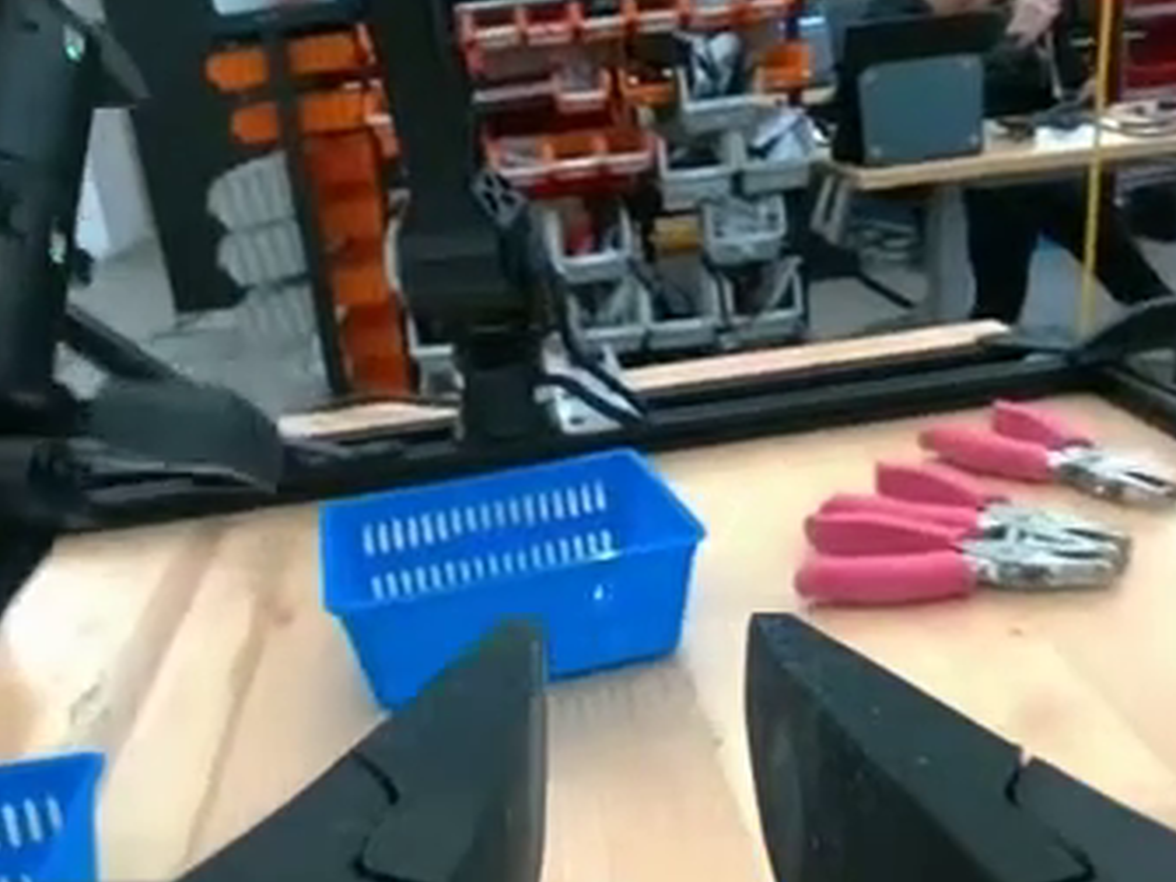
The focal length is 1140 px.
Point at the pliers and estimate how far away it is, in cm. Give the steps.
Pixel: (1037, 453)
Opposite edges: (938, 426), (1164, 473)
Apparent size = √((1164 − 938)² + (473 − 426)²) = 231 px
Physical size ≈ 11.5 cm
Distance from the camera = focal length × physical size ÷ apparent size = 1140 × 11.5 ÷ 231 = 56.8 cm
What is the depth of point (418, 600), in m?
0.43
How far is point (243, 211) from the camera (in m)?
2.78
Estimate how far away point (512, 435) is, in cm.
68.8
